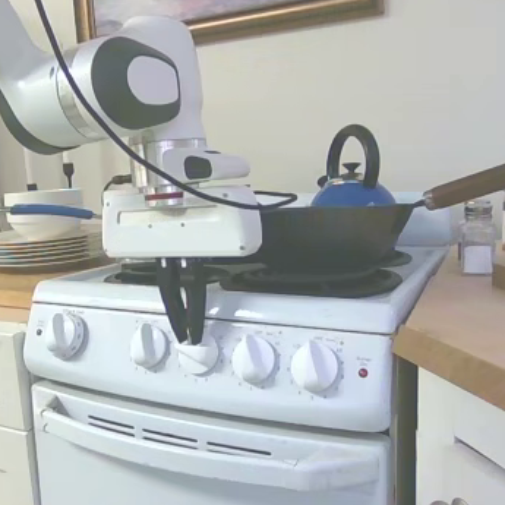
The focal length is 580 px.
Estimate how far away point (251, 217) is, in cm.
59.1
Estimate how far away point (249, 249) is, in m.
0.592
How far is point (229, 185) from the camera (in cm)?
58.3
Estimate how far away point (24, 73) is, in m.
0.570
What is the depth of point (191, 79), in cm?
60.9
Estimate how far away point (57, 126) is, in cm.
55.9
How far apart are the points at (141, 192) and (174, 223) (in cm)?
5.7
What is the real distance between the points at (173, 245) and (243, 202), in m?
0.098
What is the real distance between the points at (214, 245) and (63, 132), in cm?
18.7
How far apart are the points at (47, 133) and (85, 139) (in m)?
0.040
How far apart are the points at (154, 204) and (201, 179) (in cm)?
8.0
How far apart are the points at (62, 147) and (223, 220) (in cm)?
18.2
